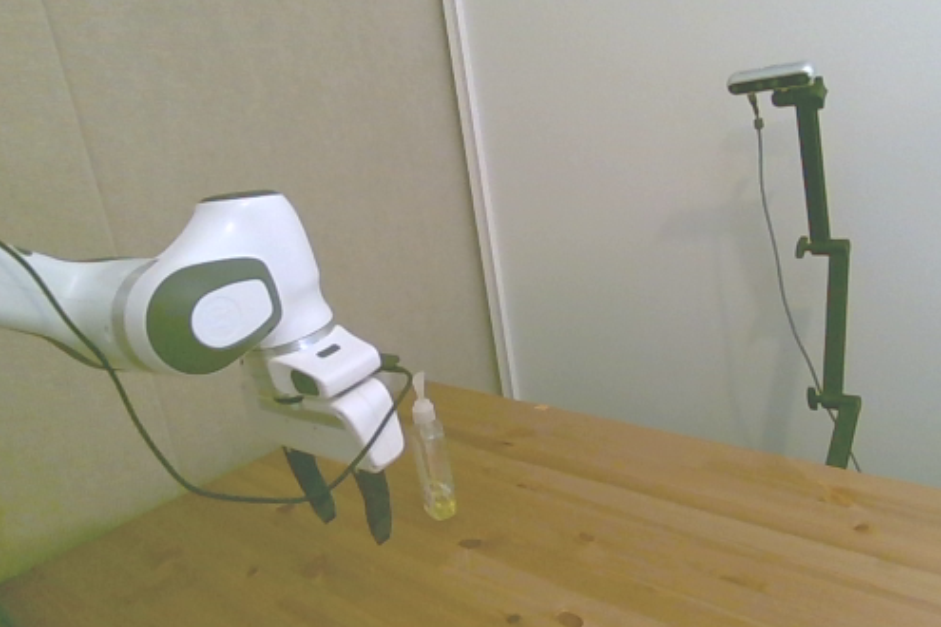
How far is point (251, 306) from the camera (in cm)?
59.5
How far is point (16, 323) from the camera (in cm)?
57.2
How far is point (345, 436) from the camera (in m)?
0.671
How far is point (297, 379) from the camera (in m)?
0.651
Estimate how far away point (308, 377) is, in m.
0.641
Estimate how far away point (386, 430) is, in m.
0.661
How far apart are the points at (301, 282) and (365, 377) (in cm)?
10.1
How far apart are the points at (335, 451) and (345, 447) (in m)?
0.019
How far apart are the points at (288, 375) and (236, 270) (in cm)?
11.3
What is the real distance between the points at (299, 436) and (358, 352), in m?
0.127
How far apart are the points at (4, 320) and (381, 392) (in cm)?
28.8
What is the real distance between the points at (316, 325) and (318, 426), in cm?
9.8
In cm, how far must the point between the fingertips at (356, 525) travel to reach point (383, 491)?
7.4
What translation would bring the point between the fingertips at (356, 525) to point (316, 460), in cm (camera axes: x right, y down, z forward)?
-4.3, -6.4, 0.8
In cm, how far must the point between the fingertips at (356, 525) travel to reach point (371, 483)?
8.8
